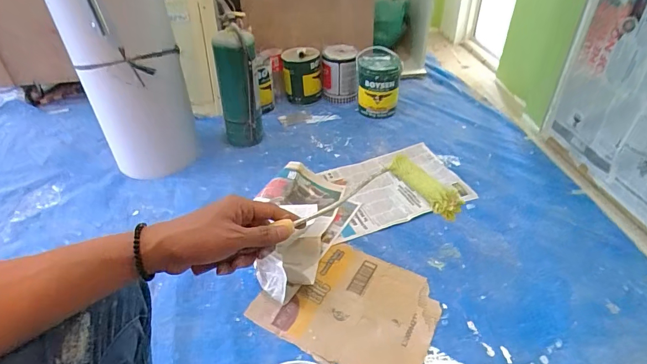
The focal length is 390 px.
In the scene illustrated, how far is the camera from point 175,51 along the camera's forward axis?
3.749 ft

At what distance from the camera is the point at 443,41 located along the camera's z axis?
7.783 feet

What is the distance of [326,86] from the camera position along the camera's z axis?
1711 millimetres

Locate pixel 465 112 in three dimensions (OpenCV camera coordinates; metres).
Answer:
(0.581, -0.283, 1.608)

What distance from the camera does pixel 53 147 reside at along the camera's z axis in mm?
1483

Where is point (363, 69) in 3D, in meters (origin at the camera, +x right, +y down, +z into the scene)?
(0.160, -0.447, 1.573)

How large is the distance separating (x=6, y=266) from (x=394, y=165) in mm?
435

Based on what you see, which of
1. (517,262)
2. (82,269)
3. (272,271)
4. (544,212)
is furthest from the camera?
(544,212)

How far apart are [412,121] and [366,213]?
57.9cm

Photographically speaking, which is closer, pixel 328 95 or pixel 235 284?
pixel 235 284

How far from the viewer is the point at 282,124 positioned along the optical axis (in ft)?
5.216

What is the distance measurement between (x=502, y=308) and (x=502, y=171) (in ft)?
1.866

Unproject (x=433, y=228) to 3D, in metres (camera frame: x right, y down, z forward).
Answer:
(0.317, 0.133, 1.134)

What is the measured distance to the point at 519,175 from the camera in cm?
132.6

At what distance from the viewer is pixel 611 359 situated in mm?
817

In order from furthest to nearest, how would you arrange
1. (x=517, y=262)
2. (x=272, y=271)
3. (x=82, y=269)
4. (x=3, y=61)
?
1. (x=3, y=61)
2. (x=517, y=262)
3. (x=272, y=271)
4. (x=82, y=269)

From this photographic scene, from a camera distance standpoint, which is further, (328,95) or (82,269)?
(328,95)

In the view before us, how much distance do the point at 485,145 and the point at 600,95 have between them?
392 millimetres

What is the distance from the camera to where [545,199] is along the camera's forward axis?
4.007ft

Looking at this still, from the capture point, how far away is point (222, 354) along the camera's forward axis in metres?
0.857

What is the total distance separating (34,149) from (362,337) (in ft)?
4.611

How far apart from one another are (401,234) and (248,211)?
2.467ft

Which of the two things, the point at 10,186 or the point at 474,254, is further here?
the point at 10,186
